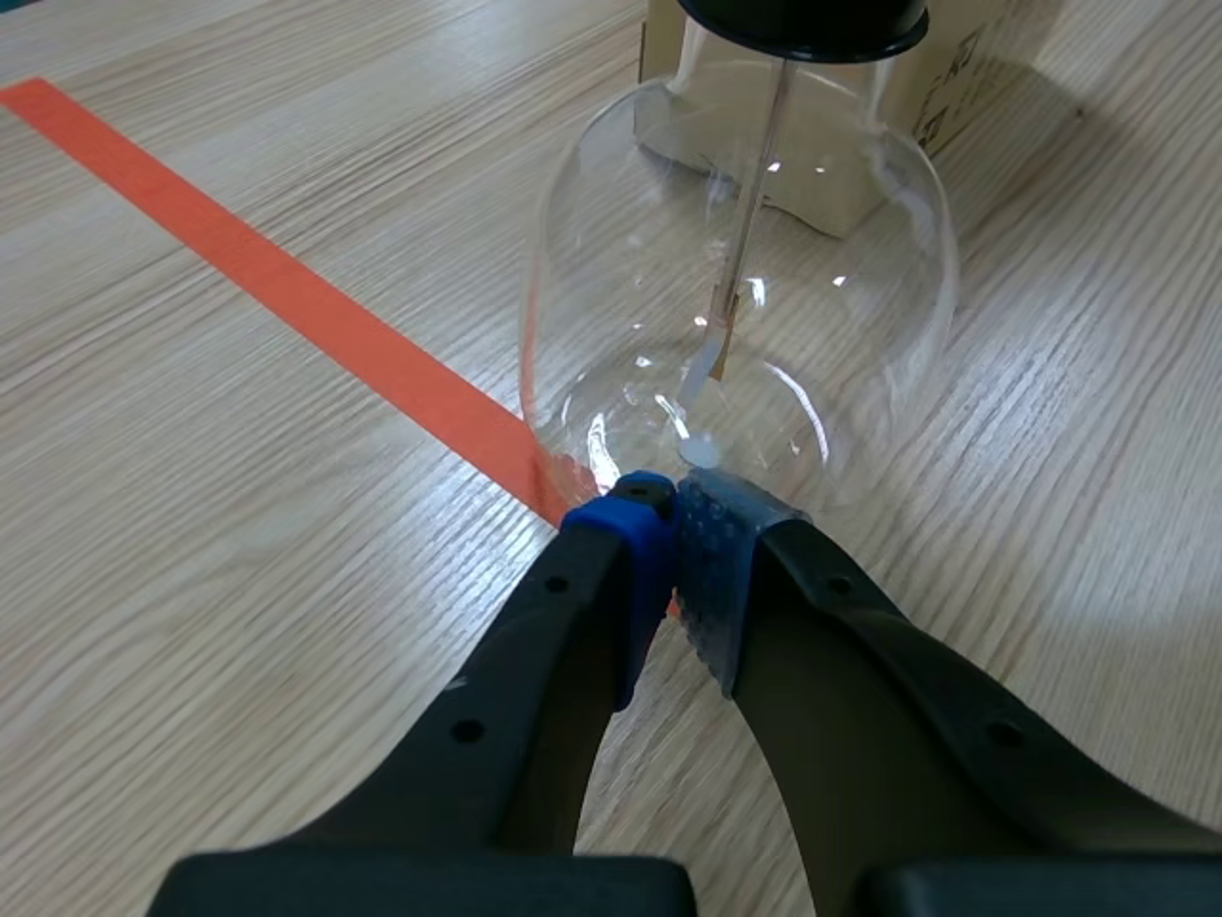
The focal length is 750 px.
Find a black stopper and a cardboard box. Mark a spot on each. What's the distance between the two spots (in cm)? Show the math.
Black stopper: pixel (804, 29), depth ≈ 10.5 cm
Cardboard box: pixel (982, 42), depth ≈ 25.5 cm
Difference across the image ≈ 13.1 cm
Depth difference = 25.5 - 10.5 = 15.0 cm
Straight-line distance = √(difference across the image² + depth difference²) = √(13.1² + 15.0²) = 19.9 cm
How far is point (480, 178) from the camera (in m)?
0.272
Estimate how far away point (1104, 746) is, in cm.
16.7
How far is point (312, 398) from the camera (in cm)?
21.1
